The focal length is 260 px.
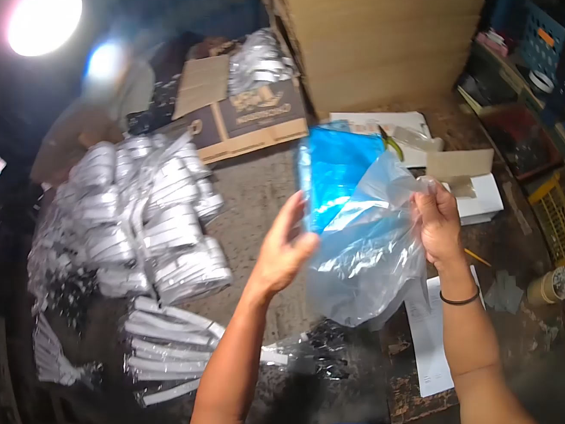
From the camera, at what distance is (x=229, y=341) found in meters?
0.332

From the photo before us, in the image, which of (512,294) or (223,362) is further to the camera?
(512,294)

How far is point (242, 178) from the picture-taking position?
83.9cm

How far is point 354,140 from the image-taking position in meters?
0.753

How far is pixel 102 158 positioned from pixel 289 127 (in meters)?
0.573

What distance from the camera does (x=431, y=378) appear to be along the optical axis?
0.462m

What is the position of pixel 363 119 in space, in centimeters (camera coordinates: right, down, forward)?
(26.8, -31.1, 81.6)

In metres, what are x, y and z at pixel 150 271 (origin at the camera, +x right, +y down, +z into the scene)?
(-0.375, 0.167, 0.668)

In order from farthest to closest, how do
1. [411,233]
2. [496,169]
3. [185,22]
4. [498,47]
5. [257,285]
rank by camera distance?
1. [185,22]
2. [496,169]
3. [498,47]
4. [257,285]
5. [411,233]

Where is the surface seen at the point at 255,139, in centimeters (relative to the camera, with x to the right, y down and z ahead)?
(-7.8, -20.5, 72.8)

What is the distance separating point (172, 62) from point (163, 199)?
793 millimetres

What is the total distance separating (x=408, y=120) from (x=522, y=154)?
0.564 m

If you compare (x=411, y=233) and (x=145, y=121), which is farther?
(x=145, y=121)

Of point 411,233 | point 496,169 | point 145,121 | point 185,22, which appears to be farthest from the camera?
point 185,22

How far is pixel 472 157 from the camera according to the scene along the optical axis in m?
0.547

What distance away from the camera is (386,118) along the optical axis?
798 millimetres

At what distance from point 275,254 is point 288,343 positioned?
359mm

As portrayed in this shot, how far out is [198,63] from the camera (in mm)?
806

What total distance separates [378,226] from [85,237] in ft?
2.938

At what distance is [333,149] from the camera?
2.406ft

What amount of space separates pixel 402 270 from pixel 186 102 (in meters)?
0.739

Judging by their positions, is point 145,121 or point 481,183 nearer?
point 481,183

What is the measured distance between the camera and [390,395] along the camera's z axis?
0.476 m
